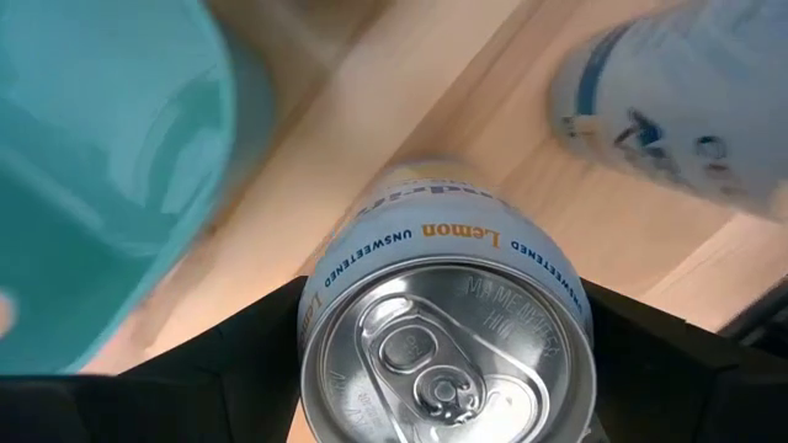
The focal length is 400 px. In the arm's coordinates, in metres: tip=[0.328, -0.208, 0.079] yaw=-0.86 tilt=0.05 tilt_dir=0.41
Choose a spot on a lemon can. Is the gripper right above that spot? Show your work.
Lemon can: at (446, 332)
Where the gripper would land: (434, 294)
Error right in the picture ~ -0.001 m
Error up in the picture ~ 0.009 m, ignoring height (the point only appears below the landing spot because of the viewpoint)
Picture right, in the arm's axes = (cos(yaw), sin(yaw)) = (cos(-0.86), sin(-0.86)) = (0.652, -0.758)
Picture up, in the arm's axes = (-sin(yaw), cos(yaw)) = (0.758, 0.652)
Move = error right * picture right + error up * picture up = -0.001 * (0.652, -0.758) + 0.009 * (0.758, 0.652) = (0.006, 0.007) m
New position = tip + move = (0.328, -0.208) + (0.006, 0.007) = (0.334, -0.201) m
Distance to move = sqrt(0.006**2 + 0.007**2) = 0.009 m
Lined up (within 0.02 m)? 0.009 < 0.02, so yes
